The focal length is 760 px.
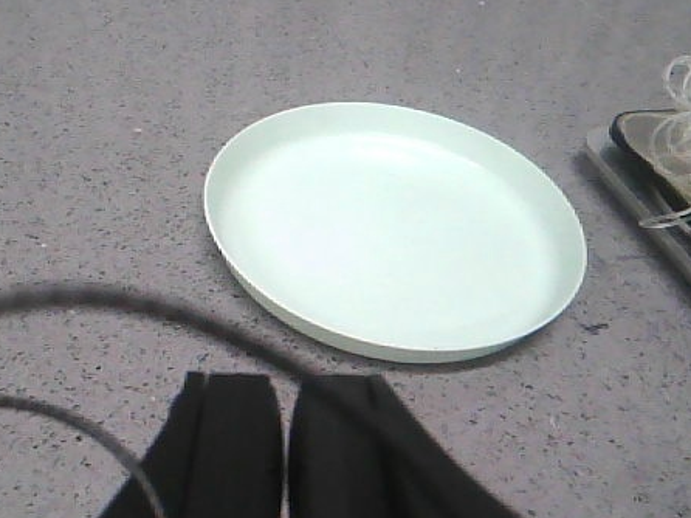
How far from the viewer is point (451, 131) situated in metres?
0.434

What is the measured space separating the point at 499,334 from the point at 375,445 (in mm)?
247

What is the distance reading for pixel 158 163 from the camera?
1.313 ft

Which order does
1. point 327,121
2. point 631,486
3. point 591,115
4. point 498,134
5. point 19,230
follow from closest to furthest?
1. point 631,486
2. point 19,230
3. point 327,121
4. point 498,134
5. point 591,115

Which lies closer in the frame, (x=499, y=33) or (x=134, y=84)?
(x=134, y=84)

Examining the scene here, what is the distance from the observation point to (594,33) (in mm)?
606

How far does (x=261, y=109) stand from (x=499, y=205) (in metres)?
0.153

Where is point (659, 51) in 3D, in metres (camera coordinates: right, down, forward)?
(0.237, -0.157, 0.598)

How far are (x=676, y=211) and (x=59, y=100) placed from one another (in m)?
0.335

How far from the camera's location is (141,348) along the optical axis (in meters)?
0.307

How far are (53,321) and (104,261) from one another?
0.041 metres

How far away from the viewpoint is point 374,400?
104 millimetres

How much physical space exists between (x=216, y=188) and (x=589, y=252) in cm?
19.2

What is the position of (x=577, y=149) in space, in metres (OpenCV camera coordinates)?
(0.140, -0.066, 0.473)

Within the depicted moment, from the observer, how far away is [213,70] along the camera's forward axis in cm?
48.1

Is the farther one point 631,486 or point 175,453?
point 631,486

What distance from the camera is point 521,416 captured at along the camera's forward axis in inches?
12.36

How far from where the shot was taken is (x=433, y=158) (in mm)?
432

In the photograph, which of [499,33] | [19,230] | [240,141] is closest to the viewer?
[19,230]

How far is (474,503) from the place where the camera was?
8.2 centimetres

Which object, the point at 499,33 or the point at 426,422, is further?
the point at 499,33

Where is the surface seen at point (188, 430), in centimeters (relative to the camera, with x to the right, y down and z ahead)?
(-2.0, 2.2, 9.6)

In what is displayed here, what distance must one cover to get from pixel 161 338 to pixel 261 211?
94 millimetres
